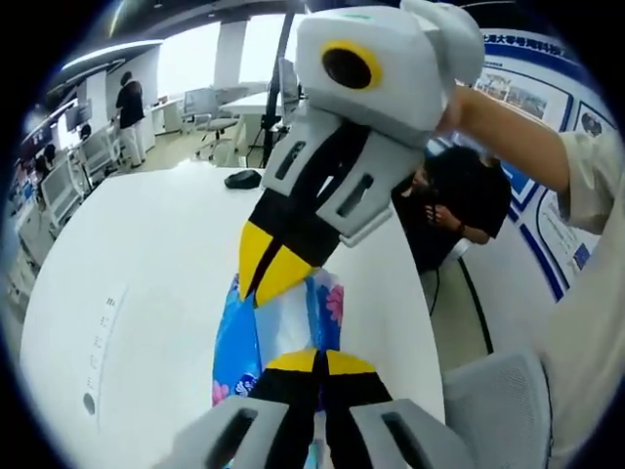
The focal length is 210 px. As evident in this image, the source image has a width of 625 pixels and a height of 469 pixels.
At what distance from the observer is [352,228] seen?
0.321ft

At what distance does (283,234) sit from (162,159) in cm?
319.6

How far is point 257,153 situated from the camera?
2240 mm

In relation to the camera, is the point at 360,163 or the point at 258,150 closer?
the point at 360,163

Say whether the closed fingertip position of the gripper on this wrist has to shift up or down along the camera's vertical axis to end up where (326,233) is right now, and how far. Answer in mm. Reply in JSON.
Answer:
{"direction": "up", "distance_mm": 61}

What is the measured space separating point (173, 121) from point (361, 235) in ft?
14.551

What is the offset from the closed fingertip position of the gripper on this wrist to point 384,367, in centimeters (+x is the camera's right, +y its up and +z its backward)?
(9.3, -11.4, -13.5)

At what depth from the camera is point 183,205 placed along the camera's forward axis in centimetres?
41.0

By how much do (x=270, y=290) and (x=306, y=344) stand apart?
0.038 meters

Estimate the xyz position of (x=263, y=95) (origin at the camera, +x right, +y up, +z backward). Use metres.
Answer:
(-0.732, 1.982, -1.905)

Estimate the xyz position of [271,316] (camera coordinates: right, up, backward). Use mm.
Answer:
(-30, -36, -116)

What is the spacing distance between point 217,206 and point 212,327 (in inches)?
11.33

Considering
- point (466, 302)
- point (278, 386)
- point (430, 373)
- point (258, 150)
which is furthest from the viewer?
point (258, 150)

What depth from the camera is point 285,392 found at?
64 millimetres

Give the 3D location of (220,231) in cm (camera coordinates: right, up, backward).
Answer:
(-20.6, 4.9, -37.8)

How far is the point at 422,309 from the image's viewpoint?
336 mm

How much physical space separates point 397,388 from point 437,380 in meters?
0.078

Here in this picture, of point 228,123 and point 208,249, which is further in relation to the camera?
point 228,123

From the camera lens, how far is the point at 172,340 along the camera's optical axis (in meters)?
0.225

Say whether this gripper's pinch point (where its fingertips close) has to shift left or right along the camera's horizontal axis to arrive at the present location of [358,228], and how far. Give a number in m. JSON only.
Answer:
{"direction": "right", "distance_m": 0.020}

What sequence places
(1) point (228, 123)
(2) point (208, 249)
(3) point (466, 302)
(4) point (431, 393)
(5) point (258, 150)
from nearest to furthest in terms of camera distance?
(4) point (431, 393)
(2) point (208, 249)
(3) point (466, 302)
(1) point (228, 123)
(5) point (258, 150)

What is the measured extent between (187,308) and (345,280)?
0.881ft

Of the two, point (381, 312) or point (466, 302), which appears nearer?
point (381, 312)

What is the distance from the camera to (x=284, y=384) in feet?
0.228

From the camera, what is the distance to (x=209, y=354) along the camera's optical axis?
9.07 inches

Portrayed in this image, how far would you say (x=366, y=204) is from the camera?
0.095m

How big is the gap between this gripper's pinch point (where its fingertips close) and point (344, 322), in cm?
18.6
